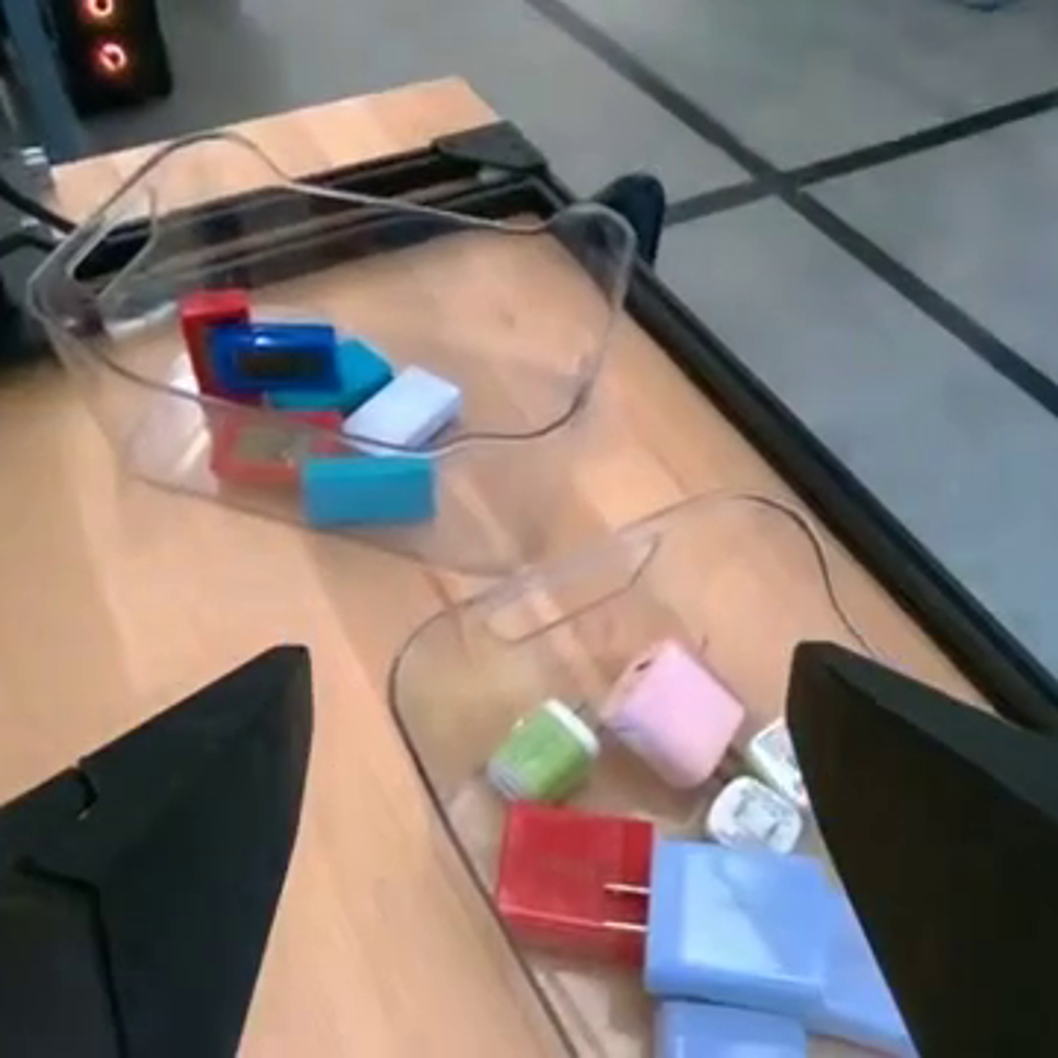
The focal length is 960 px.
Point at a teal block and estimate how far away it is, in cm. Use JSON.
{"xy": [362, 365], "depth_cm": 51.6}
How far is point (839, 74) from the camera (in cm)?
251.6
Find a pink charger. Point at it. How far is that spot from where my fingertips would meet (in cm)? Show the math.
Where the fingertips would meet: pixel (564, 685), depth ≈ 10.9 cm
Pink charger: pixel (668, 709), depth ≈ 36.8 cm
Forward = object depth - fingertip depth = 36.8 - 10.9 = 25.9 cm
Right of the fingertips ≈ 6.5 cm
Down from the fingertips ≈ 5.4 cm
Distance = sqrt(forward^2 + right^2 + down^2) = sqrt(25.9^2 + 6.5^2 + 5.4^2) = 27.2 cm
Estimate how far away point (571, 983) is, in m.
0.343
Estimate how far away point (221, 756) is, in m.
0.078
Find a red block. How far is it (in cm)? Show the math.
Position in the image: (577, 853)
Opposite edges: (565, 950), (585, 813)
Size in pixels = sqrt((585 - 565)^2 + (950 - 813)^2) = 138 px
Real size ≈ 4.8 cm
Depth = focal length * real size / size in pixels = 960 * 4.8 / 138 = 33.4 cm
